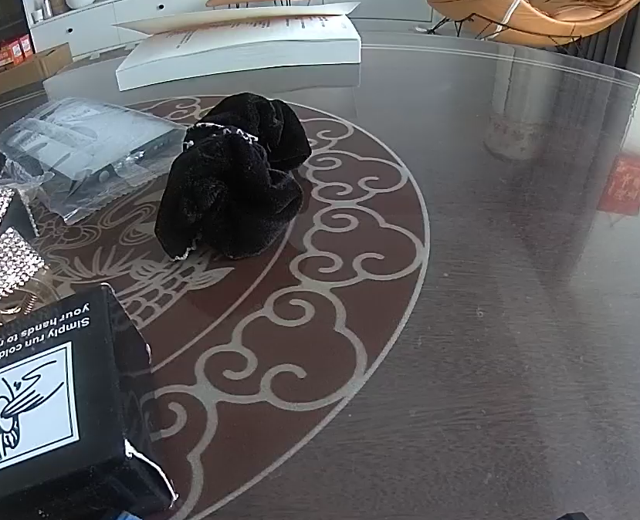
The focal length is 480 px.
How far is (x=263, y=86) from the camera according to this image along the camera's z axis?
0.348 metres

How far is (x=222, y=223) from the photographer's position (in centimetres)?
17.6

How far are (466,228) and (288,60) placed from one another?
10.20 inches

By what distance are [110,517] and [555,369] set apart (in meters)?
0.141

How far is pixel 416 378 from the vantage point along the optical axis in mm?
141

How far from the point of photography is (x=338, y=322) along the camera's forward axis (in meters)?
0.160

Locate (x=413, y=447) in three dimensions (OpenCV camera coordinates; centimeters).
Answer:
(2.6, 5.2, 12.3)

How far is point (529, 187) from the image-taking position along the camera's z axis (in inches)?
9.05

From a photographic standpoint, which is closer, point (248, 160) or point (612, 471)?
point (612, 471)

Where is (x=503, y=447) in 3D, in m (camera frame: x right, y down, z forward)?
(0.053, 0.052, 0.121)

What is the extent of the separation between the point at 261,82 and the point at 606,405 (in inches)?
12.73

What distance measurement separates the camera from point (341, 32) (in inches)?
15.53

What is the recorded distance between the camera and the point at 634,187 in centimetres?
24.1

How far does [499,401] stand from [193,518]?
96 millimetres

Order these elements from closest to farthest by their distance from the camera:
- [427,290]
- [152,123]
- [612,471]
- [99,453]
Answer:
[99,453] → [612,471] → [427,290] → [152,123]

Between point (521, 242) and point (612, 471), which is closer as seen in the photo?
point (612, 471)

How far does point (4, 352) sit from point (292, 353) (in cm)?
9.0

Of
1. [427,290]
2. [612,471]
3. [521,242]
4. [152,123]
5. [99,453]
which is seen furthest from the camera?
[152,123]

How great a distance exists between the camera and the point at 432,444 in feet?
0.405

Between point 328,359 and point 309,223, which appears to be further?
point 309,223

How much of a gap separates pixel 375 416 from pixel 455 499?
3.4 centimetres

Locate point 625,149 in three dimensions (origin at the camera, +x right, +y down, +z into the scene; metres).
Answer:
(0.213, -0.093, 0.285)

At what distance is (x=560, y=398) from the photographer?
5.23 inches
